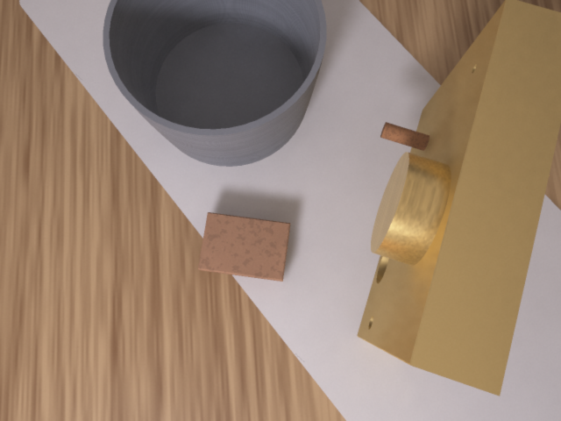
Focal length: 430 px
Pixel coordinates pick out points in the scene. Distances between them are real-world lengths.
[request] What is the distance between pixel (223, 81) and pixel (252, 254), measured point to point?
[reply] 0.133 m.
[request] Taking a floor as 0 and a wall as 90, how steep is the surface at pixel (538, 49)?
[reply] 0 deg.
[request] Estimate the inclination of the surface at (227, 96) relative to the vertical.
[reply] 90 deg.
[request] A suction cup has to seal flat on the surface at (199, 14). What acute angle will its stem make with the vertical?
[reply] 85 deg.
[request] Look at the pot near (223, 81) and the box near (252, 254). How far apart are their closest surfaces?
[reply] 0.035 m.
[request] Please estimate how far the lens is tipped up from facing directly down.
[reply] 11 deg.
